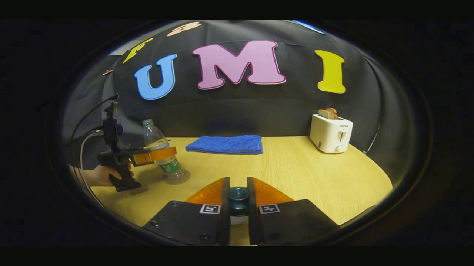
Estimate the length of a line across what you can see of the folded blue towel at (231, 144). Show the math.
Real size ≈ 33.2 cm
Endpoints: (187, 144), (262, 144)
Size in the image = 262 - 187 = 75 px
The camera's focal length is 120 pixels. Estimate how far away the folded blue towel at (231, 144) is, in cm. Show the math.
Depth = focal length × real size / size in the image = 120 × 33.2 / 75 = 53.1 cm
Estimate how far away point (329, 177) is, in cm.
25.3
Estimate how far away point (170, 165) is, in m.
0.28
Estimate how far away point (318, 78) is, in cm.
38.3
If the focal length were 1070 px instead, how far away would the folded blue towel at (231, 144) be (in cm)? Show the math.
Depth = focal length × real size / size in the image = 1070 × 33.2 / 75 = 473.7 cm
